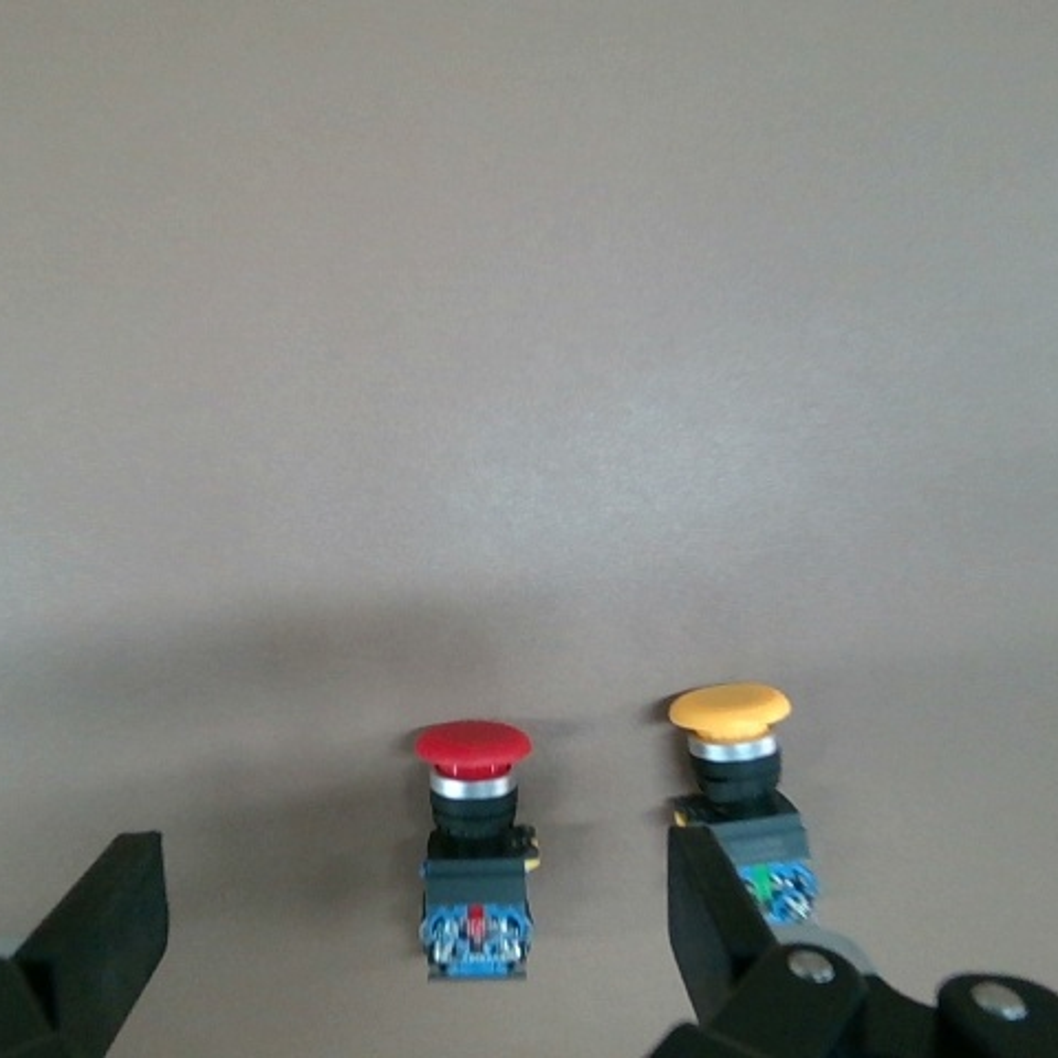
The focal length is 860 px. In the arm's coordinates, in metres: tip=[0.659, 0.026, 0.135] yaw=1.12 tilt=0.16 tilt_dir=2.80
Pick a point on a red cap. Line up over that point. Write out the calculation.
Red cap: pixel (470, 750)
Where the gripper would land: (444, 724)
Error right in the image ≈ 0.008 m
Error up in the image ≈ -0.005 m
Image right, in the arm's axes = (cos(yaw), sin(yaw)) = (cos(1.12), sin(1.12)) = (0.436, 0.900)
Image up, in the arm's axes = (-sin(yaw), cos(yaw)) = (-0.900, 0.436)
Move = error right · image right + error up · image up = 0.008 · (0.436, 0.900) + (-0.005) · (-0.900, 0.436) = (0.008, 0.005) m
New position = tip + move = (0.659, 0.026) + (0.008, 0.005) = (0.667, 0.031) m
Distance to move = √(0.008² + 0.005²) = 0.009 m
Lined up before the move (within 0.02 m)? 0.009 < 0.02, so yes
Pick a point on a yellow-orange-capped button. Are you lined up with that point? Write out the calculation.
Yellow-orange-capped button: pixel (728, 710)
Where the gripper would land: (444, 724)
Error right in the image ≈ 0.091 m
Error up in the image ≈ 0.006 m
Image right, in the arm's axes = (cos(yaw), sin(yaw)) = (cos(1.12), sin(1.12)) = (0.436, 0.900)
Image up, in the arm's axes = (-sin(yaw), cos(yaw)) = (-0.900, 0.436)
Move = error right · image right + error up · image up = 0.091 · (0.436, 0.900) + 0.006 · (-0.900, 0.436) = (0.034, 0.085) m
New position = tip + move = (0.659, 0.026) + (0.034, 0.085) = (0.693, 0.111) m
Distance to move = √(0.034² + 0.085²) = 0.092 m
Lined up (within 0.02 m)? 0.092 ≥ 0.02, so no
